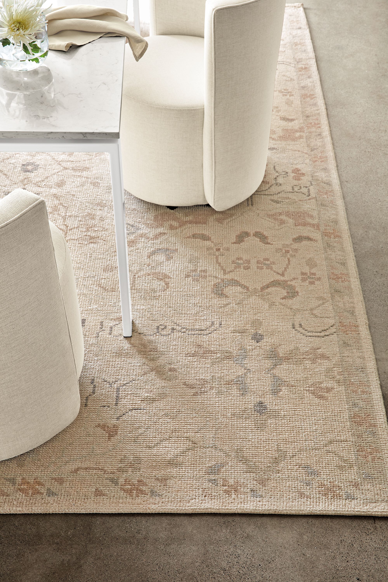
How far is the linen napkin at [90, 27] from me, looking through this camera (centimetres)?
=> It's 245.2 cm away.
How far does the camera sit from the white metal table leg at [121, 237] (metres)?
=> The depth is 2.331 m.
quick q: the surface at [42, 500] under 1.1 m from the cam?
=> no
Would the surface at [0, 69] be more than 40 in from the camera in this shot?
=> yes
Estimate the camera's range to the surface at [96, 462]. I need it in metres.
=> The surface at [96, 462] sits about 2.279 m away.
